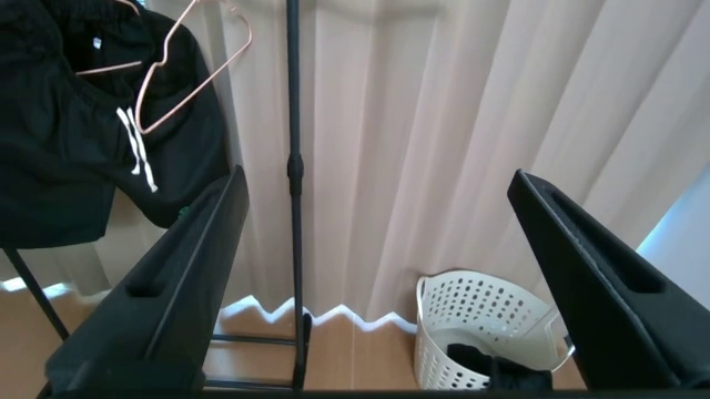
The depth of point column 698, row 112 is 33.5 inches.
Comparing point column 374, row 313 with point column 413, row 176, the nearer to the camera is point column 413, row 176.
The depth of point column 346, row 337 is 53.4 inches.
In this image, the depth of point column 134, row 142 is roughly 25.7 inches.
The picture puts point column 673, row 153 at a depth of 36.2 inches.
